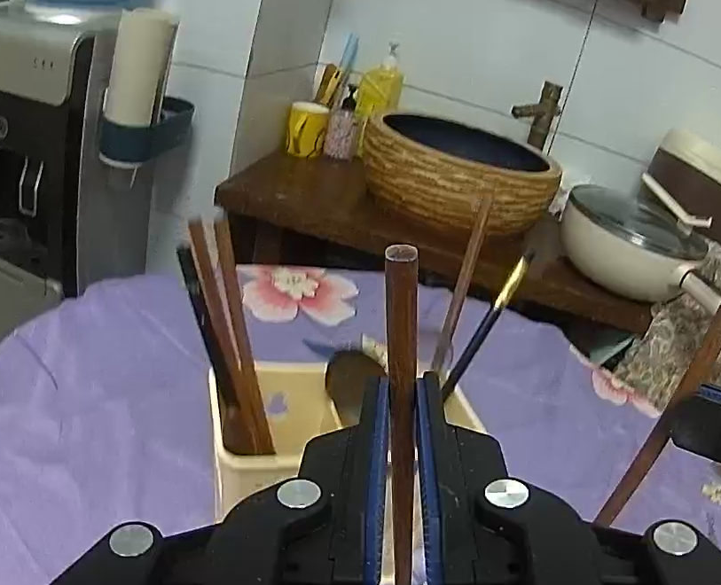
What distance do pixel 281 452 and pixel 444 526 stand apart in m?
0.27

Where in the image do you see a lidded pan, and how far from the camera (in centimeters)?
(635, 237), 80.1 centimeters

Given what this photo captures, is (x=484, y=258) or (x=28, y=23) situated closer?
(x=28, y=23)

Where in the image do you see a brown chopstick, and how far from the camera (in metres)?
(400,325), 0.122 metres

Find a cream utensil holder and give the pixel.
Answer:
[263,471]

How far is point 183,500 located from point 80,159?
594 millimetres

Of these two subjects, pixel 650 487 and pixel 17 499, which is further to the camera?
pixel 650 487

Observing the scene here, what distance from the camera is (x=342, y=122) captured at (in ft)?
3.75

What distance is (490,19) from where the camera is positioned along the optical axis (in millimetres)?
1098

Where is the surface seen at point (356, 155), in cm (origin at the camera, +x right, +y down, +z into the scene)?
(-1.2, -30.6, 119.4)

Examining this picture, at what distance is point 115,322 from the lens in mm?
510

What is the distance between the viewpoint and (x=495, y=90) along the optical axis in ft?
3.83

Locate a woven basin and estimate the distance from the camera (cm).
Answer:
(458, 176), 84.8 cm

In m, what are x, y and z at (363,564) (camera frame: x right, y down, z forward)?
(0.000, 0.038, 0.070)

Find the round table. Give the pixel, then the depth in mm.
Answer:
(68,433), 388 mm

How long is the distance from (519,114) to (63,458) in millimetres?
1017

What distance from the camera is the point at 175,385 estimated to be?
47.3 cm

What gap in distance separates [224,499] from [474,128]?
1.04 meters

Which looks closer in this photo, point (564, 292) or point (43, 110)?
point (43, 110)

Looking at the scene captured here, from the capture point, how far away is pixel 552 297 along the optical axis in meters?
0.86

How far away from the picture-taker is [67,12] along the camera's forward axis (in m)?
0.68

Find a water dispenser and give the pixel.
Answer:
[33,148]

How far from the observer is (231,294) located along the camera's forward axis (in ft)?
0.90
